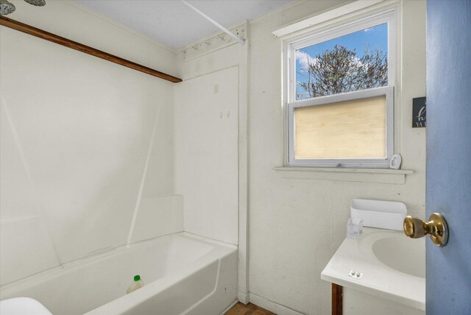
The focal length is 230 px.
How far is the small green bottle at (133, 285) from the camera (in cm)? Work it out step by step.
Opposite edges: (125, 292), (144, 283)
True size ≈ 15.8 cm
Size in pixels = √((144 - 125)² + (292 - 283)²) = 21 px
Distance = focal length × true size / size in pixels = 230 × 15.8 / 21 = 173.0 cm
